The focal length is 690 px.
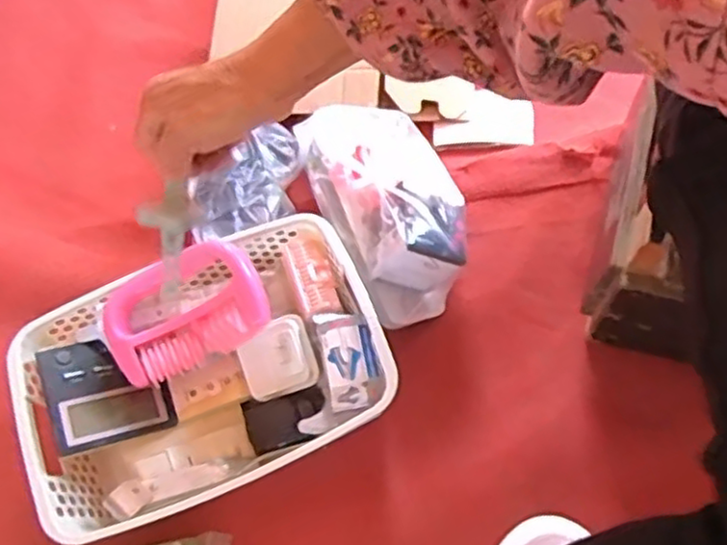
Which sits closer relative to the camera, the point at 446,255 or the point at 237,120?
the point at 237,120

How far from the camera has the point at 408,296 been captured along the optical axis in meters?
0.613

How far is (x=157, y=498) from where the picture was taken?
0.556 m

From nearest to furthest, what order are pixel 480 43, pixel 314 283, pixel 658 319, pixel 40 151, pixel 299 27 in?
pixel 480 43 → pixel 299 27 → pixel 658 319 → pixel 314 283 → pixel 40 151

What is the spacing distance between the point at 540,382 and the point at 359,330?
0.611 ft

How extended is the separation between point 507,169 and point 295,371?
0.298 meters

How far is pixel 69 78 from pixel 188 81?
0.465 meters

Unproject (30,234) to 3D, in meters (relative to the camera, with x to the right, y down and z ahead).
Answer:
(-0.342, -0.039, 0.722)

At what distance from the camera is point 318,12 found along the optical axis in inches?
15.18

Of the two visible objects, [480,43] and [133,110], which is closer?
[480,43]

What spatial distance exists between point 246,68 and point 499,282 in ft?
1.149

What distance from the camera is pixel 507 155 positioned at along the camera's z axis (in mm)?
691

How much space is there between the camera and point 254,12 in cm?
77.7

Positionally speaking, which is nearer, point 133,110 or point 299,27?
point 299,27

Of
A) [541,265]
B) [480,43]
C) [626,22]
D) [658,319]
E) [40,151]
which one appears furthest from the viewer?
[40,151]

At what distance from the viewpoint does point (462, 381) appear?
0.634 m

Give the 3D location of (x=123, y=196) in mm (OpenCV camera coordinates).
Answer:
(-251, -79, 731)

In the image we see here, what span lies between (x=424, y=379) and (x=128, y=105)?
44.0 centimetres

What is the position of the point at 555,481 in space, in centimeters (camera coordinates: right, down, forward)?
(16.4, 17.9, 58.6)

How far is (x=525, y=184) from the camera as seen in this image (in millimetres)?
687

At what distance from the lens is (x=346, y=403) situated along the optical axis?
1.838 feet

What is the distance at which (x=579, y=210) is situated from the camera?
0.677m
